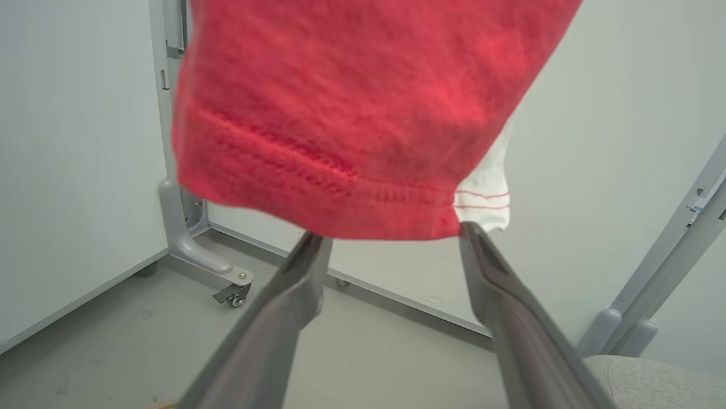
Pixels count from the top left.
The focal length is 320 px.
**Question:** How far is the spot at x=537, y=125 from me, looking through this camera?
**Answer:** 51.6 cm

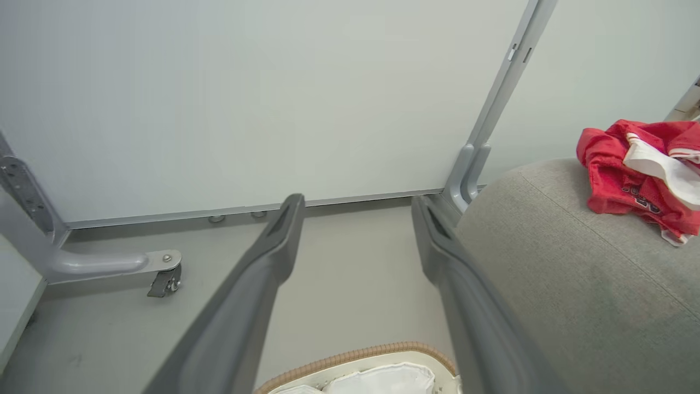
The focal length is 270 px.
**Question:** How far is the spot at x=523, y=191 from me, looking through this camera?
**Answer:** 44.8 cm

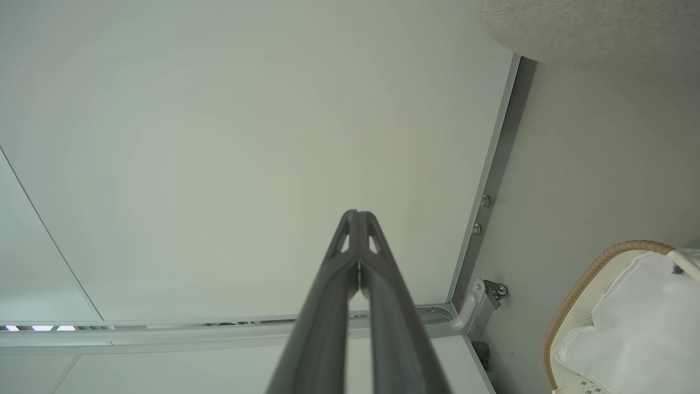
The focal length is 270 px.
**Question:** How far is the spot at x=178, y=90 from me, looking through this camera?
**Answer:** 55.6 cm

